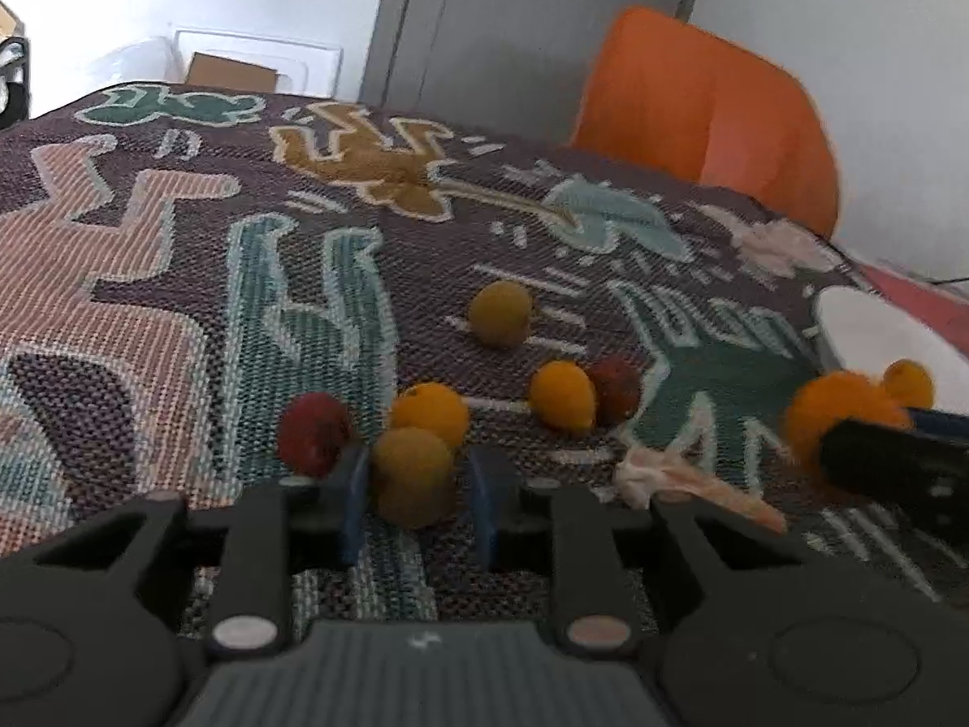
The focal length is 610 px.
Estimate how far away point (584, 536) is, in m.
0.083
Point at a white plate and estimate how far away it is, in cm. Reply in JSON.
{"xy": [866, 332], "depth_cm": 31.2}
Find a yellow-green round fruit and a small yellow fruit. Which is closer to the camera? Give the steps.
Yellow-green round fruit: at (500, 314), depth ≈ 23.5 cm
Small yellow fruit: at (563, 399), depth ≈ 20.8 cm
Compare the depths: 20.8 < 23.5
Answer: small yellow fruit
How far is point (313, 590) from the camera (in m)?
0.142
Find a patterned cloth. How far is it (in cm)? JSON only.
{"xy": [98, 318], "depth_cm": 19.6}
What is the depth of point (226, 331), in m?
0.208
